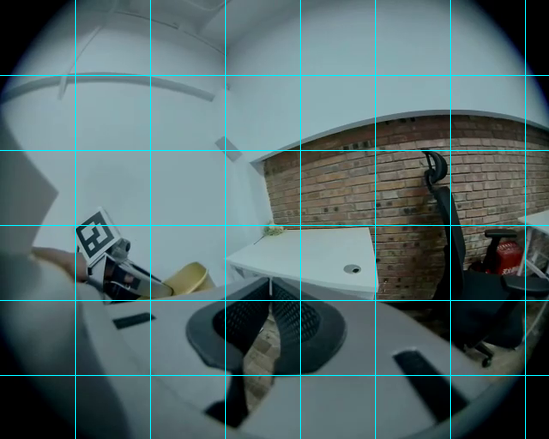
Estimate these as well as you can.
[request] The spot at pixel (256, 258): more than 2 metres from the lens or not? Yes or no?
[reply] No.
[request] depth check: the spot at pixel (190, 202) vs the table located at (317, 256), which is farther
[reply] The spot at pixel (190, 202).
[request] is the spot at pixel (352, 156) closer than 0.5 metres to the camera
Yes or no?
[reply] No.
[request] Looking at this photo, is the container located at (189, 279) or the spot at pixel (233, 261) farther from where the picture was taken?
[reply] The spot at pixel (233, 261).
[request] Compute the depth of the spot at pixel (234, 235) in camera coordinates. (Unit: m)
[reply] Around 1.068 metres.
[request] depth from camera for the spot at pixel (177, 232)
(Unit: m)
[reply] Around 0.716 metres.
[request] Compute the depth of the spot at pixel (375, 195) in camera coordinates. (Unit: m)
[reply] Around 0.725 metres.
